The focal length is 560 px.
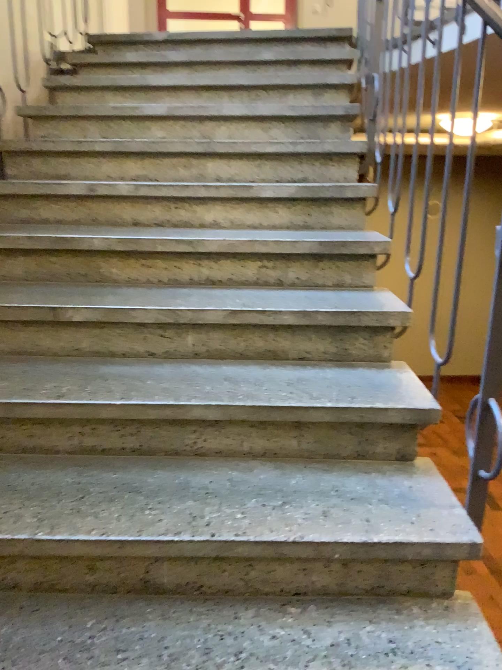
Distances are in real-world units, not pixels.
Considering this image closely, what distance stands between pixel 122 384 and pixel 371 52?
4.94 ft

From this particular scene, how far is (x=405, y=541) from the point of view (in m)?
1.14

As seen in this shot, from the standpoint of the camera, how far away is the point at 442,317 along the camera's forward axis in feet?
4.46

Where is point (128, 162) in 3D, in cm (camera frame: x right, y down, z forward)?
(-53, -71, 239)

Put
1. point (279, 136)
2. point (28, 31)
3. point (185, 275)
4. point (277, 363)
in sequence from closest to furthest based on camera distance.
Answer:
point (277, 363), point (185, 275), point (279, 136), point (28, 31)

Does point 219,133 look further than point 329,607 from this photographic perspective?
Yes

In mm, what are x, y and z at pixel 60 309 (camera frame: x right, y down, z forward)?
(-562, -56, 1645)

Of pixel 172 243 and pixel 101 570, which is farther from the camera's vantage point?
pixel 172 243

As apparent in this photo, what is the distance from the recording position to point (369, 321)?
161 centimetres

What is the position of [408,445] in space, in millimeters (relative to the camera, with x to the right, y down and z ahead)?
(398, 296, 1400)

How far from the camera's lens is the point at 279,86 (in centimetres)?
287

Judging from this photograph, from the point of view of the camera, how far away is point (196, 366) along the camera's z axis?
157 cm

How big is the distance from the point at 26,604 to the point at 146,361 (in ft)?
2.28

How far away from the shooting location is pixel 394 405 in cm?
137

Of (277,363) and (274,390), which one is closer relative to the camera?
(274,390)

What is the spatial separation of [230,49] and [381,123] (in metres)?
1.57

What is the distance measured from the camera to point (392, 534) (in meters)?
1.14

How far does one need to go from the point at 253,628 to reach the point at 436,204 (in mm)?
1066

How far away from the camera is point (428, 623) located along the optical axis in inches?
44.2

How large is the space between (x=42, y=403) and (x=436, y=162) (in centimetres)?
118

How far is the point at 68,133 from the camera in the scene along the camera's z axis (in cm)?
254

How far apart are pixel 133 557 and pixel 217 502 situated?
207mm

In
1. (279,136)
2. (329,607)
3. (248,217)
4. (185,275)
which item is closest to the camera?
(329,607)
